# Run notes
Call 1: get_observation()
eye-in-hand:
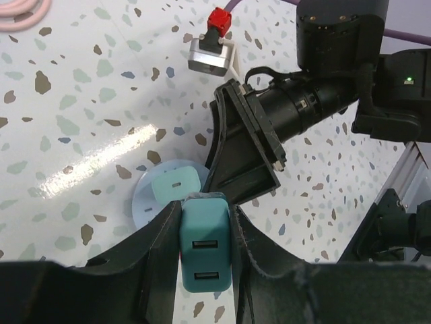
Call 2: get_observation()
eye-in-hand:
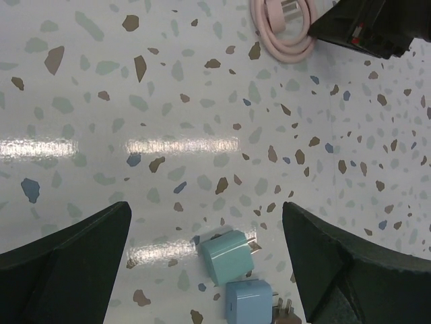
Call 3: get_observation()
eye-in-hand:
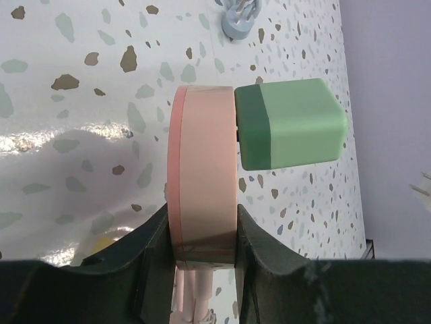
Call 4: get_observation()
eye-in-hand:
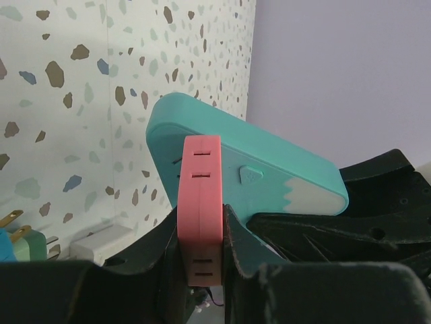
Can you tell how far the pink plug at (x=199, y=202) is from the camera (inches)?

Roughly 4.0 inches.

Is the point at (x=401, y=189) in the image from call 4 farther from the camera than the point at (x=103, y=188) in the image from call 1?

No.

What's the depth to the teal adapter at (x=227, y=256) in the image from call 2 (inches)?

Roughly 10.1 inches.

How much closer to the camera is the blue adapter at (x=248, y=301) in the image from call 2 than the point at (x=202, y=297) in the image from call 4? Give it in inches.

12.5 inches.

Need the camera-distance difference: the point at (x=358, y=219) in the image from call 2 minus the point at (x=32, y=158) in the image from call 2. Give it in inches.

Roughly 5.4 inches.

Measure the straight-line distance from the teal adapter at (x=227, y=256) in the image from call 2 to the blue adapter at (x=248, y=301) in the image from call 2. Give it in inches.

Roughly 2.1 inches.

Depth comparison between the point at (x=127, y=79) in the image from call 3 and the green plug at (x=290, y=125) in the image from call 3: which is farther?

The point at (x=127, y=79) in the image from call 3.

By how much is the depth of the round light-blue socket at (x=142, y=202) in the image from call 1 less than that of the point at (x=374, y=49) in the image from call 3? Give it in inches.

14.2 inches.

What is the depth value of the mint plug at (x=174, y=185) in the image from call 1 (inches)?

Roughly 9.3 inches.

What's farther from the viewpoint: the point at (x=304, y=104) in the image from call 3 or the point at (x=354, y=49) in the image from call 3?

The point at (x=354, y=49) in the image from call 3.

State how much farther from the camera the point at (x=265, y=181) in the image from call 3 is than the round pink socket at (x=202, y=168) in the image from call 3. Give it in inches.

Roughly 10.4 inches.

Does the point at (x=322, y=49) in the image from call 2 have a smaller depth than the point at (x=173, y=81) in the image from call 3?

No.

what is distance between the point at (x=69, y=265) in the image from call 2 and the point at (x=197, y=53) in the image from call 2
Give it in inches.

Roughly 9.9 inches.

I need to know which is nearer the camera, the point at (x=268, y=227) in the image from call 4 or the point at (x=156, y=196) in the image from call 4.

The point at (x=268, y=227) in the image from call 4.

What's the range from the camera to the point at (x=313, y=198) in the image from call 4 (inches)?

Roughly 6.4 inches.

